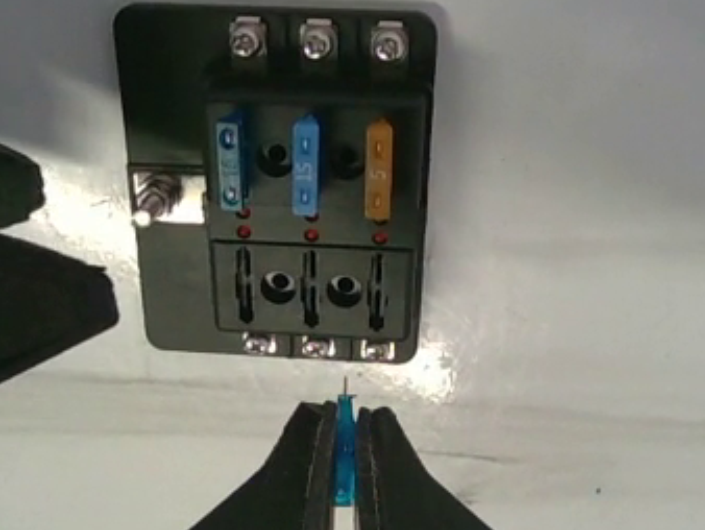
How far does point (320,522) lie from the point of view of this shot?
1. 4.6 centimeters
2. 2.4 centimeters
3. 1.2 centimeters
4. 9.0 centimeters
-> 4
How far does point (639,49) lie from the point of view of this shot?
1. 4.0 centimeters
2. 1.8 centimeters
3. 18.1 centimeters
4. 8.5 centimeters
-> 3
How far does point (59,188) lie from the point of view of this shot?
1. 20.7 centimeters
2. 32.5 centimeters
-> 1
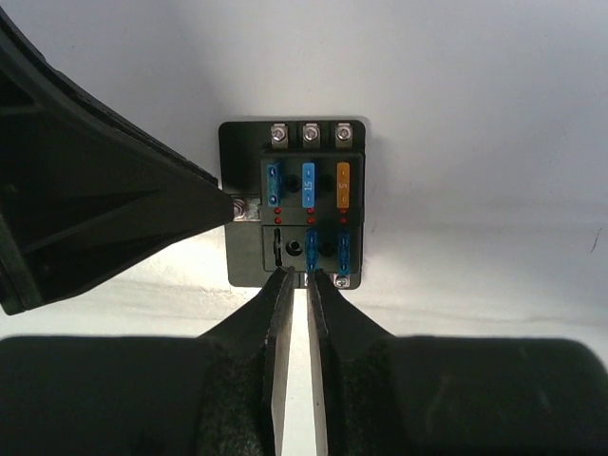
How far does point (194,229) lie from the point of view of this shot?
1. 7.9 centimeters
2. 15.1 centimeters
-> 2
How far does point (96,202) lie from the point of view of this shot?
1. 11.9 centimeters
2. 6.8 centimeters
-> 1
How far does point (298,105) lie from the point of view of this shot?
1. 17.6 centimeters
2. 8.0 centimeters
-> 1
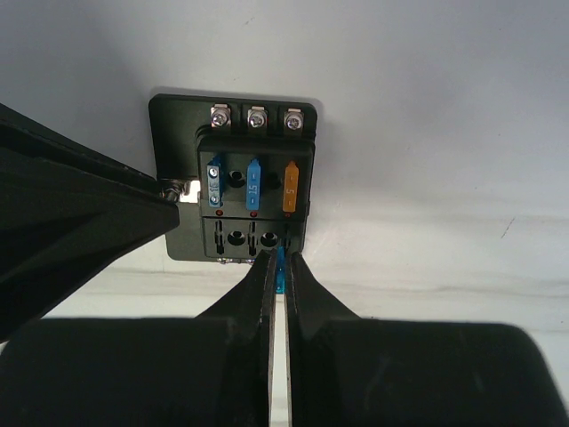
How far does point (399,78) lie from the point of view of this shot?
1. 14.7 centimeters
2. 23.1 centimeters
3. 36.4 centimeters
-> 1
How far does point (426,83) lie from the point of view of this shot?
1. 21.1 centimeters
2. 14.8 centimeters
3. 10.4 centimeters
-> 2
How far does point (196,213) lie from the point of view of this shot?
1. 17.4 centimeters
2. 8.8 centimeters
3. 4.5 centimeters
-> 1
